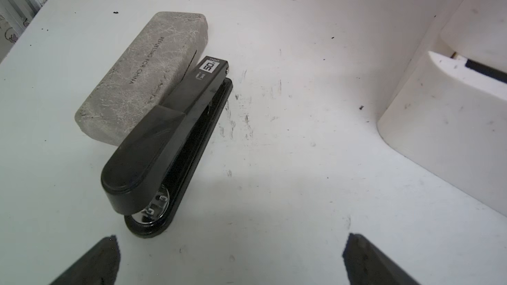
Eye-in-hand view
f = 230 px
**Advance the TCP 2 cm along its approach direction: would it remain short of the stapler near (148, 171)? Return a boolean.**
true

**Could you tell me the side and height adjustment to line the gripper up with the stapler (centimeters)? Number only. Positive means right and down.**
(-4.9, -0.1)

